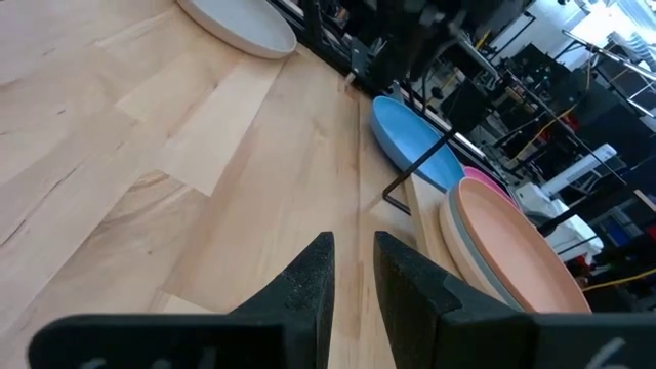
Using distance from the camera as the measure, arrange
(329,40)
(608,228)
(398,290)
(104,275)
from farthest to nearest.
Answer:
(608,228), (329,40), (104,275), (398,290)

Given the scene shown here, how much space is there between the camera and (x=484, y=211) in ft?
1.175

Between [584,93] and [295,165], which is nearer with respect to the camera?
[295,165]

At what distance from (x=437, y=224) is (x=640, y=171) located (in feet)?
13.886

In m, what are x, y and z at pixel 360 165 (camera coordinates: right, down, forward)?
(0.042, -0.026, 0.408)

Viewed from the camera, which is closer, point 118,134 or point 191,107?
point 118,134

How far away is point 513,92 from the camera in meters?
3.838

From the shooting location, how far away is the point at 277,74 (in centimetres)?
42.5

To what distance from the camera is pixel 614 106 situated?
3328 millimetres

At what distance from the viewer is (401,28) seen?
390 mm

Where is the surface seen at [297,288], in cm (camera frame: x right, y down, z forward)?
(-0.6, 2.1, 6.8)

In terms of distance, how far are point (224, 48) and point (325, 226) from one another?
0.807ft

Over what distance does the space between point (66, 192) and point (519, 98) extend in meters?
4.429

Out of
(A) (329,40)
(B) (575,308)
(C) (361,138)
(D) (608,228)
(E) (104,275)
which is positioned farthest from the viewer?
(D) (608,228)

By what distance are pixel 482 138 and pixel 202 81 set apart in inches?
167.96

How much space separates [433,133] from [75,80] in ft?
1.637

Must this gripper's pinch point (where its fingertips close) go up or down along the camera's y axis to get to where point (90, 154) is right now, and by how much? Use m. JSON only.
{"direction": "up", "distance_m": 0.039}

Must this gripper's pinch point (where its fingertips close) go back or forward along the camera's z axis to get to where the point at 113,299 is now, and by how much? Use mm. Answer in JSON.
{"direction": "forward", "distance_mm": 53}

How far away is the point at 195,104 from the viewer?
29.3 centimetres

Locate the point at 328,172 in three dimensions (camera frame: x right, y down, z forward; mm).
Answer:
(3, -15, 354)

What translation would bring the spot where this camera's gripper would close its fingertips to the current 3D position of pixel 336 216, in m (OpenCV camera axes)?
(0.000, 0.010, 0.205)

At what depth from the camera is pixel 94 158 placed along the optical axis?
0.666 ft

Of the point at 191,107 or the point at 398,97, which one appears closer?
the point at 191,107

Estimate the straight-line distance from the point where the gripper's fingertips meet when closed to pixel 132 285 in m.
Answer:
0.132

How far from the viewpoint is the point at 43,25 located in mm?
245

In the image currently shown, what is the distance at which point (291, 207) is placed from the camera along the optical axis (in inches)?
11.19

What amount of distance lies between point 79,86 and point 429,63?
0.372 m
